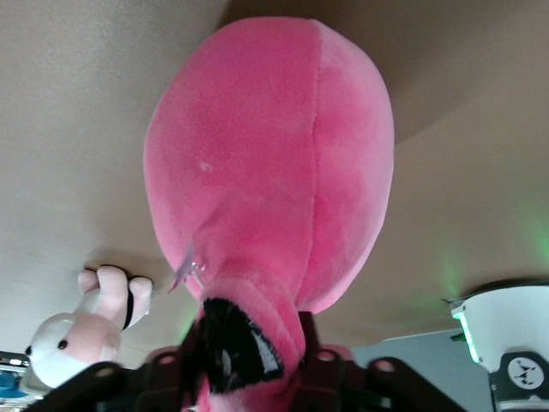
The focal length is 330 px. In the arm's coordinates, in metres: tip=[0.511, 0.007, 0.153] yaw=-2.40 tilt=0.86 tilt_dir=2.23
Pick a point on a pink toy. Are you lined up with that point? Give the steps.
Pink toy: pixel (269, 145)
Where the gripper would land if lowered vertically: (277, 116)
Gap right in the image ≈ 0.004 m
Gap up in the image ≈ 0.072 m (measured parallel to the ground, though from here the point appears below the landing spot)
Image right, in the arm's axes = (cos(yaw), sin(yaw)) = (cos(-2.40), sin(-2.40)) = (-0.737, -0.675)
Image up, in the arm's axes = (-sin(yaw), cos(yaw)) = (0.675, -0.737)
Move = gap right * image right + gap up * image up = 0.004 * (-0.737, -0.675) + 0.072 * (0.675, -0.737) = (0.046, -0.056) m
Target = tip + move = (0.511, 0.007) + (0.046, -0.056) = (0.557, -0.049) m
Length of the move = sqrt(0.046^2 + (-0.056)^2) = 0.072 m
Lined up (within 0.02 m)? 0.072 >= 0.02, so no
